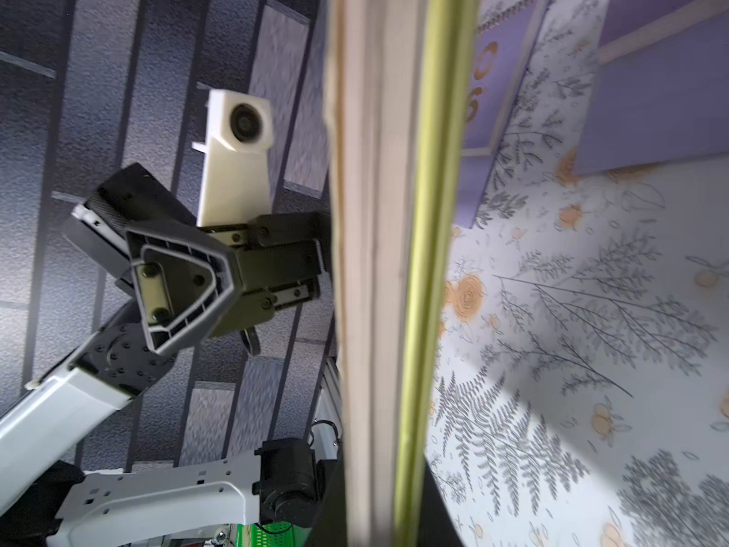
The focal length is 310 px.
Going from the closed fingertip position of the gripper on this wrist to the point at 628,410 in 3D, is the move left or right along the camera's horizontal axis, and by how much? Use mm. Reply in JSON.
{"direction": "right", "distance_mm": 146}

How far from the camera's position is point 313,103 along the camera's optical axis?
2.067 feet

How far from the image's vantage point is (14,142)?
51.8 centimetres

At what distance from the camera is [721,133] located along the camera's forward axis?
0.150 m

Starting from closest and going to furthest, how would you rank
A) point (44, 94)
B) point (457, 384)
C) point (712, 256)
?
point (712, 256), point (457, 384), point (44, 94)

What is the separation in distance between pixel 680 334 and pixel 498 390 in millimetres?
131

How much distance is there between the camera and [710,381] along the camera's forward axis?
5.48 inches

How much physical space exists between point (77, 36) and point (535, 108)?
0.696 meters

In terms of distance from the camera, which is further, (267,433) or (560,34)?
(267,433)

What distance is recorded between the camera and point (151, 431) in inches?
25.85

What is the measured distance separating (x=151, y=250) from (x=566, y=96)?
0.312 meters

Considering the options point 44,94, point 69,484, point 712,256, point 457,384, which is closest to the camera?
point 712,256

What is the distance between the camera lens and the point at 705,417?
0.455 ft

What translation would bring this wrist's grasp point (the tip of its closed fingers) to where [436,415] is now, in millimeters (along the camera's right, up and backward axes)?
(73, -91, -230)

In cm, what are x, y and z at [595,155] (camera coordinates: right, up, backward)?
(16.4, 7.8, -21.0)

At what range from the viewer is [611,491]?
0.551 ft

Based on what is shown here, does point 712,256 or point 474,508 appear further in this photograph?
point 474,508

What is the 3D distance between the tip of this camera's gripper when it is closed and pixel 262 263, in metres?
0.153

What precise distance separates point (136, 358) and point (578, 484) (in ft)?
1.101

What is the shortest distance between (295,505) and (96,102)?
66.2cm

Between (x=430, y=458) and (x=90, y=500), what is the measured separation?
36.3cm

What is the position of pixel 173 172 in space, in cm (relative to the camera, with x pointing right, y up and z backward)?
(-35.2, 17.4, -58.4)

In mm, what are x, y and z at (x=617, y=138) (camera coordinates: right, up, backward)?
(169, 84, -198)

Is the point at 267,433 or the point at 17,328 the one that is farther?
the point at 267,433

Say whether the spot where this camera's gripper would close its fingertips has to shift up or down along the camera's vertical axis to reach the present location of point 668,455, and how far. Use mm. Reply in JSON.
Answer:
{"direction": "down", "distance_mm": 35}

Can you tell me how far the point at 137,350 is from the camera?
0.850 feet

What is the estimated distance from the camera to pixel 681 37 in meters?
0.175
